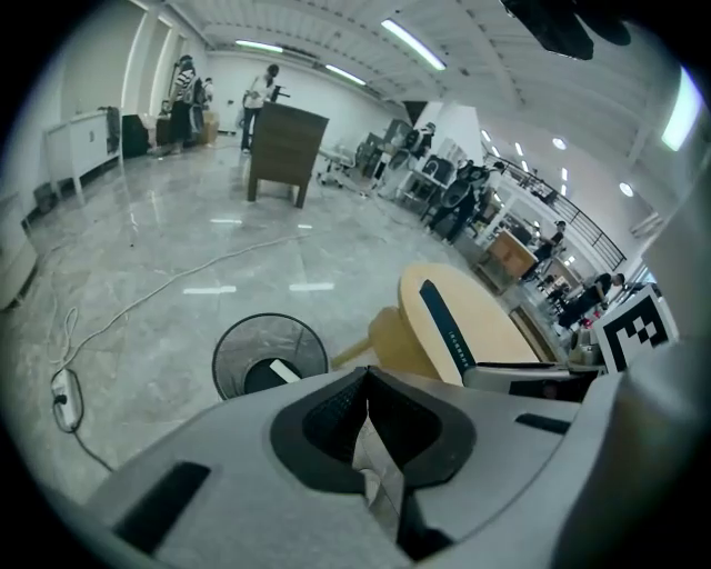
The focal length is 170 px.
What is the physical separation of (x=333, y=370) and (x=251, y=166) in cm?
137.2

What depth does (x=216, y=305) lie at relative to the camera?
20.83 inches

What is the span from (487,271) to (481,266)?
0.383ft

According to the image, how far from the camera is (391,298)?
3.308 ft

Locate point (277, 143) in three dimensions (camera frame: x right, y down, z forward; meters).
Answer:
(-0.575, -0.956, 0.869)

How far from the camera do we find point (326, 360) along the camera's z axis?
1.120 ft

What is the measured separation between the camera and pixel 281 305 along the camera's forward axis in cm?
66.8

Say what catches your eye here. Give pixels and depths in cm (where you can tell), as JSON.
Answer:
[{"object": "mesh trash bin", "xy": [270, 352]}, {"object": "white scrap", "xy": [282, 370], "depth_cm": 47.8}]

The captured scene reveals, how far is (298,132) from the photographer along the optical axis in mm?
866

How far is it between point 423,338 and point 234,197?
1.577m

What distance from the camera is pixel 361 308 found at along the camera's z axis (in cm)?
85.2

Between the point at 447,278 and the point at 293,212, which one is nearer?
the point at 447,278

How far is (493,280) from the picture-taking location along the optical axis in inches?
80.84

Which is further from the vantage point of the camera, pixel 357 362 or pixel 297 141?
pixel 297 141

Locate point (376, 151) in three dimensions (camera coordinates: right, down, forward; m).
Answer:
(0.364, -3.490, 3.723)

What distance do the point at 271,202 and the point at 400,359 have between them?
1.478 metres

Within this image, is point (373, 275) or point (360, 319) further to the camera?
point (373, 275)

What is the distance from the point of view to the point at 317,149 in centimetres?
100.6
